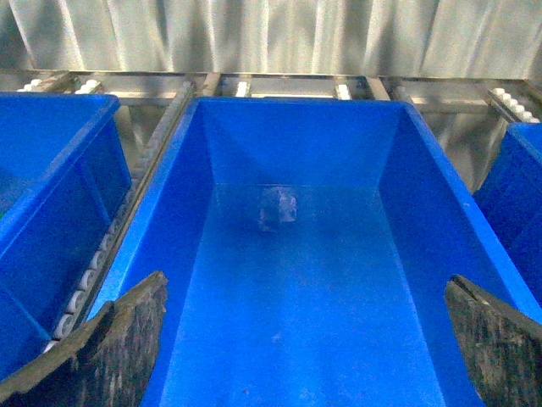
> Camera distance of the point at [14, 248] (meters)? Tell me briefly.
Relative to the camera, the point at [14, 248] sits at a depth of 0.336 m.
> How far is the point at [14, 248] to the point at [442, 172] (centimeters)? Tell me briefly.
Going straight from the point at [14, 248] to the point at [442, 172] covers 47.8 cm.
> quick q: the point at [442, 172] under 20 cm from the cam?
No
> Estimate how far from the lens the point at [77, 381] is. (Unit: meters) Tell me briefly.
Seen from the camera, the point at [77, 381] lies at a depth of 0.063 m.
